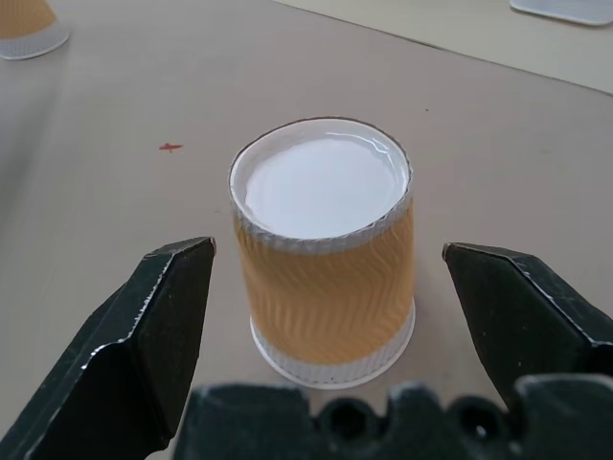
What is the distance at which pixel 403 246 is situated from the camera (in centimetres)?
12.0

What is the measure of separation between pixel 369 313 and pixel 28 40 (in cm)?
45.5

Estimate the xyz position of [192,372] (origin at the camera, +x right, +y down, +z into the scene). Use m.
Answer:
(-0.023, 0.031, 0.080)

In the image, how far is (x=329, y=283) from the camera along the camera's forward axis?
0.112 meters

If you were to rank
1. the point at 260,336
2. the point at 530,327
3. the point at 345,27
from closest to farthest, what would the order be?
the point at 530,327
the point at 260,336
the point at 345,27

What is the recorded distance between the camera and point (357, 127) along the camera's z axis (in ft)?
0.423

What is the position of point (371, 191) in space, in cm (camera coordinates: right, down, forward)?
(2.0, -1.1, 11.1)

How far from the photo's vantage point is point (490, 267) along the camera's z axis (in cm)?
8.2

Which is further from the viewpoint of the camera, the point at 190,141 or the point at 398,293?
the point at 190,141

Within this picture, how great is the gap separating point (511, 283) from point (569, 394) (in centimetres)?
2.5

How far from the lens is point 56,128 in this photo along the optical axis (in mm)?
301

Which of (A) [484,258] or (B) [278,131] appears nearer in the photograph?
(A) [484,258]

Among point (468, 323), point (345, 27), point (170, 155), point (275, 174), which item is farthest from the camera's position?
point (345, 27)

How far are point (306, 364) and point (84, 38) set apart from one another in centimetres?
45.9

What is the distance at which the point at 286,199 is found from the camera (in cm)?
11.2

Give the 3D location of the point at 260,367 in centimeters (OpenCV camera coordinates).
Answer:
(-1.8, 5.8, 15.8)

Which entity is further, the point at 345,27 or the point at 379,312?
the point at 345,27

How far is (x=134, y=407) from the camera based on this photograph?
6.1 cm

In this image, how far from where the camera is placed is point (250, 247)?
0.115 meters

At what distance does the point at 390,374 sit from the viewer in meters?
0.152

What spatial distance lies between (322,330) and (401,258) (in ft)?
0.117

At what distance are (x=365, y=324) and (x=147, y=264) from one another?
80 millimetres

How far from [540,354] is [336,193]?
0.212ft
